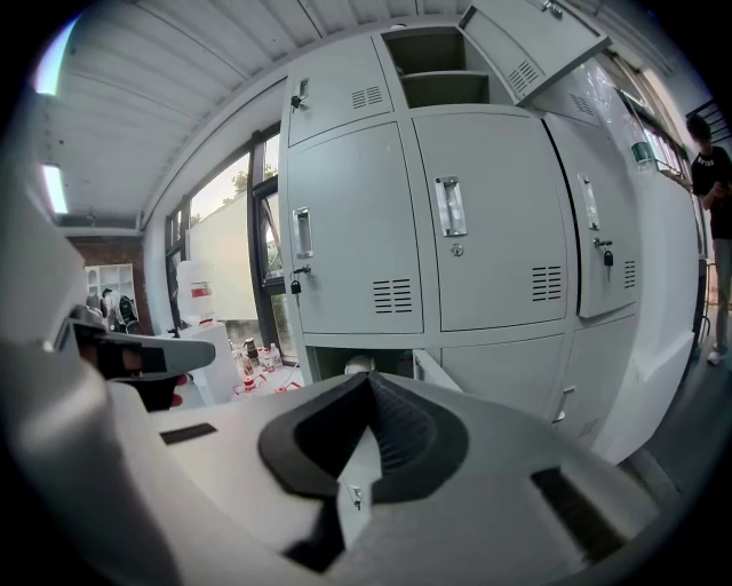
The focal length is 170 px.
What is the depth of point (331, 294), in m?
0.342
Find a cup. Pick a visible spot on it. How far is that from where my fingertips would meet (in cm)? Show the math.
Where the fingertips would meet: pixel (358, 369), depth ≈ 10.7 cm
Cup: pixel (357, 364), depth ≈ 42.3 cm
Ahead = object depth − fingertip depth = 42.3 − 10.7 = 31.6 cm
Right of the fingertips ≈ -2.4 cm
Down from the fingertips ≈ 14.3 cm
Total distance = √(ahead² + right² + down²) = √(31.6² + (-2.4)² + 14.3²) = 34.8 cm
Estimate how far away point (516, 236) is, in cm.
23.8
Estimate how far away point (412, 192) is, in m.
0.276
